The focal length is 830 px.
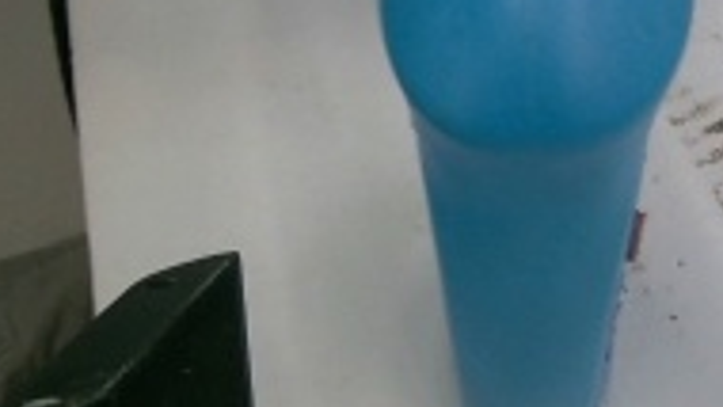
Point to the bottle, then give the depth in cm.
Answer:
(538, 157), 12.5 cm

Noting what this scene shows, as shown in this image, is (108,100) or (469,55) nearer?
(469,55)

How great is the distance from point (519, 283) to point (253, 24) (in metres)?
0.249

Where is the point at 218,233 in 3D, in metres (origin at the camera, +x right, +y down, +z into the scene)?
(-0.051, 0.012, 0.313)

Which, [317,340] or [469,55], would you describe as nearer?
[469,55]

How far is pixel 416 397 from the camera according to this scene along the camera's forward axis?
264mm

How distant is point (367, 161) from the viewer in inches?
12.68

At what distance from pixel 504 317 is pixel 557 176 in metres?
0.048

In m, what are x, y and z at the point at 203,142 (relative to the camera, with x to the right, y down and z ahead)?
(-0.060, -0.023, 0.340)

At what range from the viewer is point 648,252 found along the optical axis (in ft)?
0.917

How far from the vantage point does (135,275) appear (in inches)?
12.14

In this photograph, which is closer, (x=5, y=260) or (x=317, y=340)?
(x=317, y=340)

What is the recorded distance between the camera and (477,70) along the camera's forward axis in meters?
0.121

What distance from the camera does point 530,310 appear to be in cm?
16.5

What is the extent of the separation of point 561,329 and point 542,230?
3.8 centimetres

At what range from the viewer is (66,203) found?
3.982ft

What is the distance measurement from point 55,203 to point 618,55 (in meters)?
1.189

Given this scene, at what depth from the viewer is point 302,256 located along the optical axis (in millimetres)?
302
